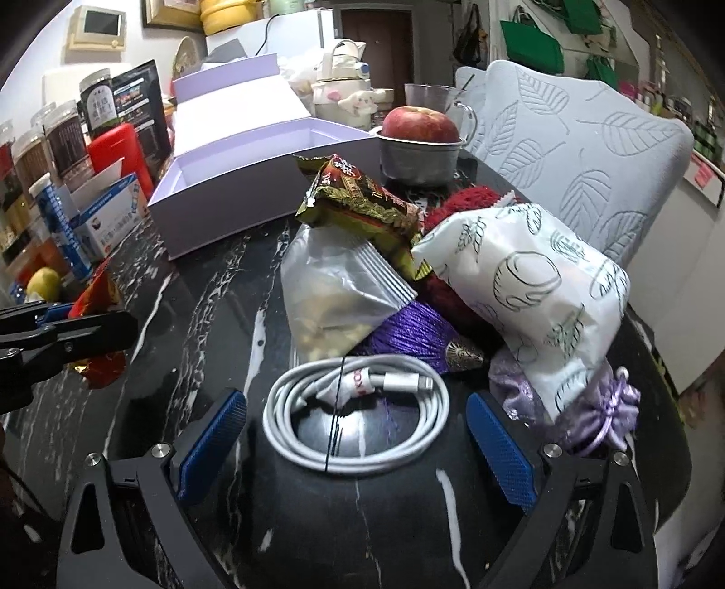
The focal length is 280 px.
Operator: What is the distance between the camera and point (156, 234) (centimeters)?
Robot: 25.5 centimeters
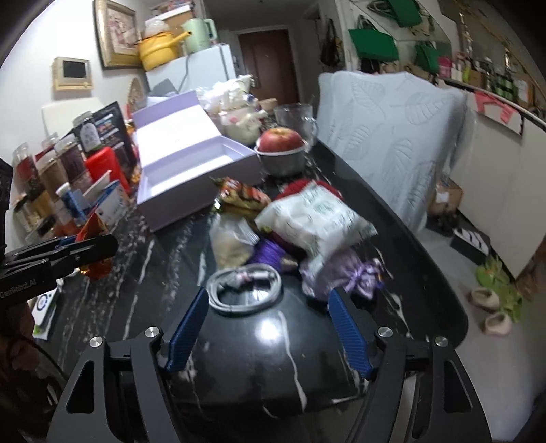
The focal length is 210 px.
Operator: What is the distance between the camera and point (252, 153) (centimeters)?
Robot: 33.7 centimeters
